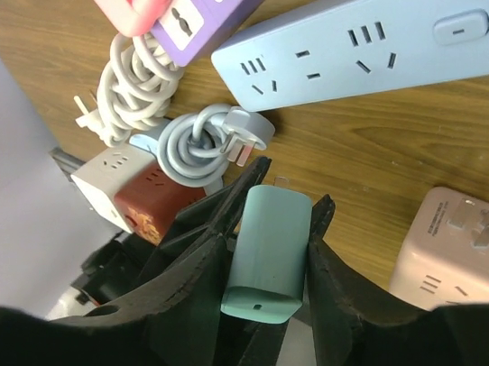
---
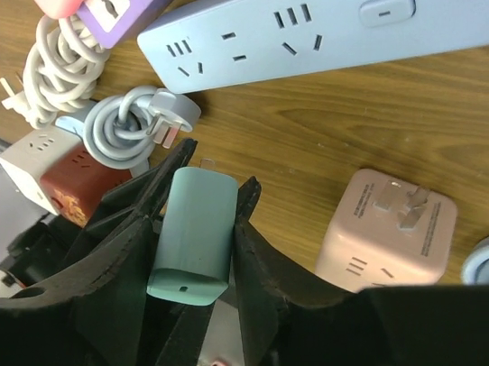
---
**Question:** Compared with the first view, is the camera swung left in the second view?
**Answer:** no

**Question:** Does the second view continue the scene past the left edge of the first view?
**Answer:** no

